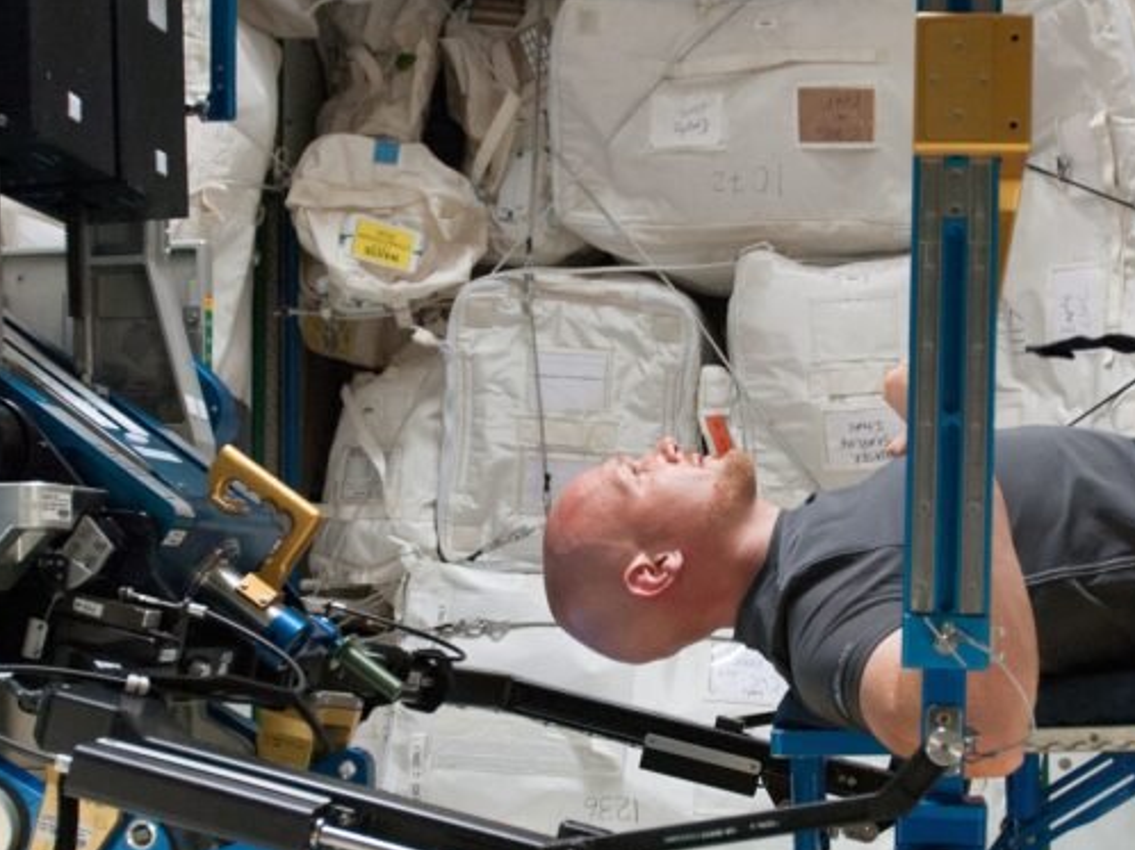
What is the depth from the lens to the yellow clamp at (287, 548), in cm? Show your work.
Edges: (209, 471), (312, 545)
True span across the line of sight ≈ 20.6 cm
Span in the image = √((312 - 209)² + (545 - 471)²) = 127 px
Focal length ≈ 1630 px
Depth = focal length · true span / span in the image = 1630 · 20.6 / 127 = 264.4 cm
